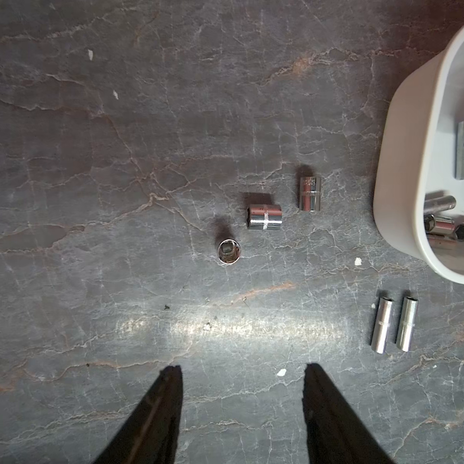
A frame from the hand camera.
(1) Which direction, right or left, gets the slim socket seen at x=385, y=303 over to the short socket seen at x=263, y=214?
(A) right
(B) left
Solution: B
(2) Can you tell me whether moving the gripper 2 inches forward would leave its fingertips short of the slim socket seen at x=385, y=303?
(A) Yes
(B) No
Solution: A
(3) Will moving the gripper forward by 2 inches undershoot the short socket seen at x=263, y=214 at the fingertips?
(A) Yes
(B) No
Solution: A
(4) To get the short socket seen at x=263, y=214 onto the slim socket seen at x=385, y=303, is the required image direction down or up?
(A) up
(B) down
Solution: B
